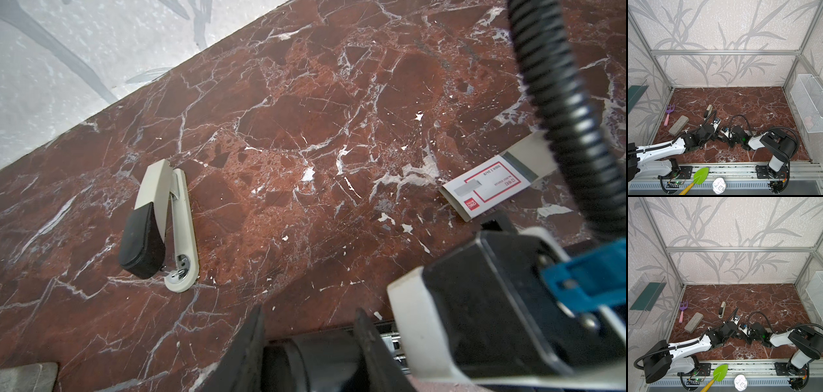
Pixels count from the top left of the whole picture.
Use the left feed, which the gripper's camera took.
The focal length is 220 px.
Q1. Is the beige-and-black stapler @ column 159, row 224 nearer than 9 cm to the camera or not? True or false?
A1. False

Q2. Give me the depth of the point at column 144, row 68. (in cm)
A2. ~43.4 cm

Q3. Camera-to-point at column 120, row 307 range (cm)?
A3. ~23.9 cm

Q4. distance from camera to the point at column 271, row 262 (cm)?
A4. ~23.2 cm

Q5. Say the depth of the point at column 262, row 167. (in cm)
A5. ~28.8 cm

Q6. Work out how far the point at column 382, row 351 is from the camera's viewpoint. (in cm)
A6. ~6.9 cm

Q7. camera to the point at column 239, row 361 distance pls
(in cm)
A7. ~6.6 cm

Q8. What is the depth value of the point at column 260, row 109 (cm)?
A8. ~33.7 cm

